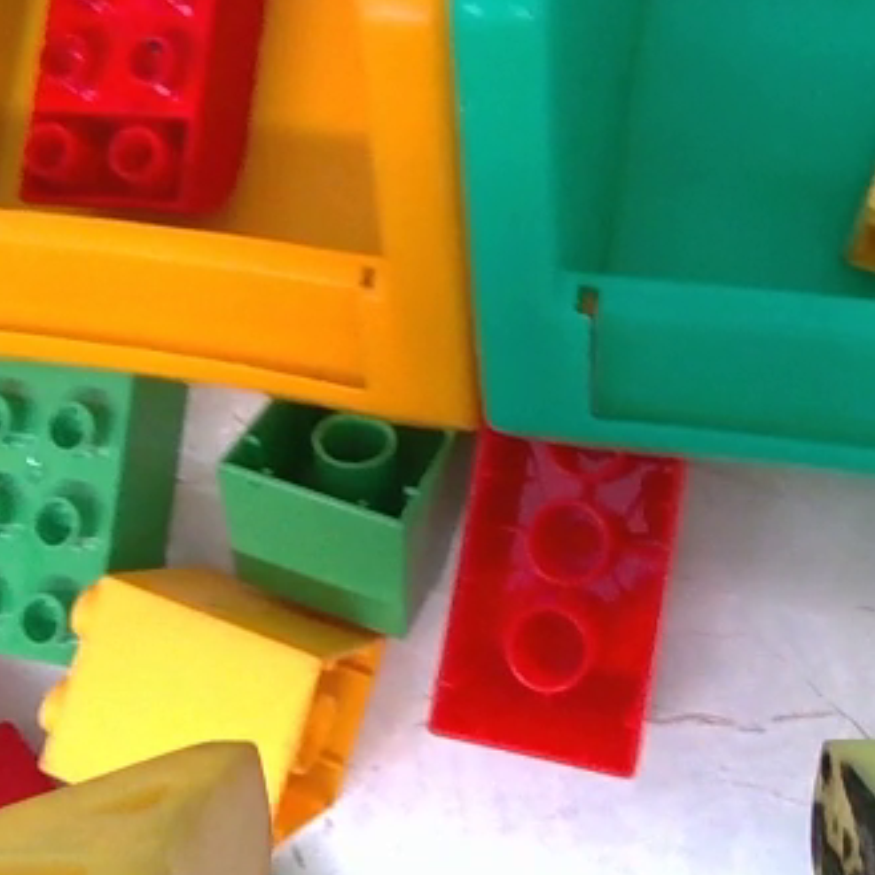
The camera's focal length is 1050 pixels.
Prompt: To swap the places of the yellow brick seen at (200, 682) and the small green cube seen at (339, 514), which way in the image must the yellow brick seen at (200, 682) move, right or left?
Response: right

Prompt: If this photo were mirrored horizontally, would the small green cube seen at (339, 514) appear to the left or right of the red two-stud brick seen at (559, 597)?
Response: right

Prompt: If a laser pointer's dot moved from the red two-stud brick seen at (559, 597) to the yellow brick seen at (200, 682) on a screen displaying this picture, would it travel right or left?
Response: left

